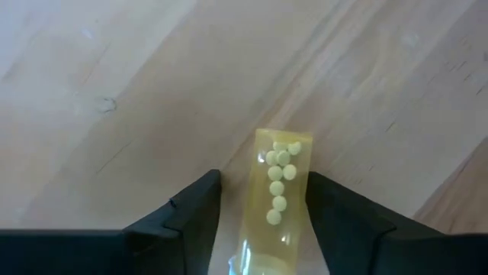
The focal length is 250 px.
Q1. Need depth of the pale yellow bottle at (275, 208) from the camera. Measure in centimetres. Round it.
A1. 10 cm.

